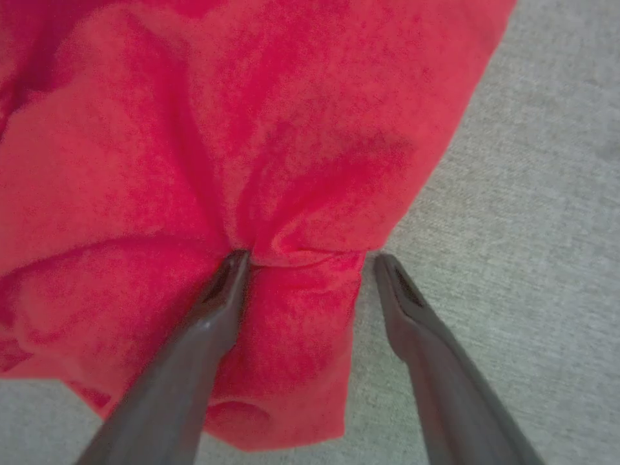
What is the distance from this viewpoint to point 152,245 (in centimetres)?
9.3

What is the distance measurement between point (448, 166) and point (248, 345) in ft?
0.269

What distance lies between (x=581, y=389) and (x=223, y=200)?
0.417ft

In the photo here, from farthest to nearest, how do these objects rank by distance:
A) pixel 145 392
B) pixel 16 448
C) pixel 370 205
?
pixel 16 448 → pixel 370 205 → pixel 145 392

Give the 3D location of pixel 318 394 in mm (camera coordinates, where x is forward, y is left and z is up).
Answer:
(97, -3, -49)

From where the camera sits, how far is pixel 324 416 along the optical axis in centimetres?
10.2

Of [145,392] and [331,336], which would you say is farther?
[331,336]

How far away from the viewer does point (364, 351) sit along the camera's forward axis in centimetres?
10.5

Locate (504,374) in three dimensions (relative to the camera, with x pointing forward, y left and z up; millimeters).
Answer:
(102, -62, -45)

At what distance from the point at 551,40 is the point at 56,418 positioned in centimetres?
21.7

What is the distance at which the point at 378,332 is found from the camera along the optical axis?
10.5cm

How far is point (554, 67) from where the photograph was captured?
0.099 metres

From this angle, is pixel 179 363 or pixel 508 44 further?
pixel 508 44

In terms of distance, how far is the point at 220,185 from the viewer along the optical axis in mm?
92

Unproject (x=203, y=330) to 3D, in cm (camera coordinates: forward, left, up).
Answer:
(7.4, 2.5, -2.3)

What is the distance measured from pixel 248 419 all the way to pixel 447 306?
0.072 metres

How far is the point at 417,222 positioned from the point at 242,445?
3.63 inches

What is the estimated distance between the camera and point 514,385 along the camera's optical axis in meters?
0.102

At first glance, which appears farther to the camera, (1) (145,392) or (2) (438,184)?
(2) (438,184)

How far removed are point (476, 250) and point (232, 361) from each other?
82mm

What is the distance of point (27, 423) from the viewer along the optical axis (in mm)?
116

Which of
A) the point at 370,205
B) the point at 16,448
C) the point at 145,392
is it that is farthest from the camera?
the point at 16,448

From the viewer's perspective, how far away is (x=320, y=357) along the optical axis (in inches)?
3.66
